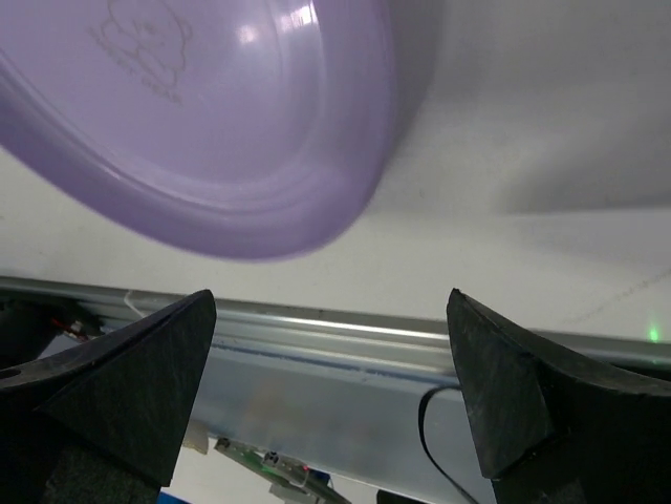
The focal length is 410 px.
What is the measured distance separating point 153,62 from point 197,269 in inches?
6.24

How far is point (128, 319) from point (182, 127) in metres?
0.317

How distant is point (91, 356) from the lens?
0.087 m

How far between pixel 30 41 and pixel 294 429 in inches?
20.55

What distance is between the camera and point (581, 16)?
104mm

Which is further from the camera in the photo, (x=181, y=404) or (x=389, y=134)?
(x=389, y=134)

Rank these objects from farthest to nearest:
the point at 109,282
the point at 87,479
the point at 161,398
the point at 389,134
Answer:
the point at 109,282 > the point at 389,134 > the point at 161,398 > the point at 87,479

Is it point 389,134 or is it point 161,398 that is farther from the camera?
point 389,134

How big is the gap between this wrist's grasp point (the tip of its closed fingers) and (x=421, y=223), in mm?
59

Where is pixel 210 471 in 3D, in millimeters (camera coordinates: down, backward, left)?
(551, -1014, 332)

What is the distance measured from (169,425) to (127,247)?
220 millimetres

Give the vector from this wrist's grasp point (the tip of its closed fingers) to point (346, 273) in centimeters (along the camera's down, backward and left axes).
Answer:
(-0.5, -8.1, -0.7)

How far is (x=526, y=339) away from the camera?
0.098 m

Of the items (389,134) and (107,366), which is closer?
(107,366)

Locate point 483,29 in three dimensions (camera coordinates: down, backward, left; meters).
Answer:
(-0.061, -0.114, -0.039)

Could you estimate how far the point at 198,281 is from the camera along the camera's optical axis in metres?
0.303

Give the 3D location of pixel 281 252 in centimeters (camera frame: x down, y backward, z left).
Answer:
(0.1, -19.0, 2.9)

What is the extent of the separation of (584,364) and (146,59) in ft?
0.575

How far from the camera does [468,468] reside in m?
0.435

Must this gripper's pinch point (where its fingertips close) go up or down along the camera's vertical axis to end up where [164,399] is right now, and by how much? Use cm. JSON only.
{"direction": "down", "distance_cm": 2.1}

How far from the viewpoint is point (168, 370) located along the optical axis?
11.1 centimetres

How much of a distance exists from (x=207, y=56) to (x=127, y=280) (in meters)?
0.262

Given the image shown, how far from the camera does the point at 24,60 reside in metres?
0.181

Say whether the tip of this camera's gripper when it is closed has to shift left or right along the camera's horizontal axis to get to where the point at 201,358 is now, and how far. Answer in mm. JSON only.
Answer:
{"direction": "left", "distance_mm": 42}

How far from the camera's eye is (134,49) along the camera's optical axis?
0.156 metres

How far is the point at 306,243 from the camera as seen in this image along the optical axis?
17.9cm

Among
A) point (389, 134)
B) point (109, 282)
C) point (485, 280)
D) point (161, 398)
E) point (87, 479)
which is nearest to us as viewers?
point (87, 479)
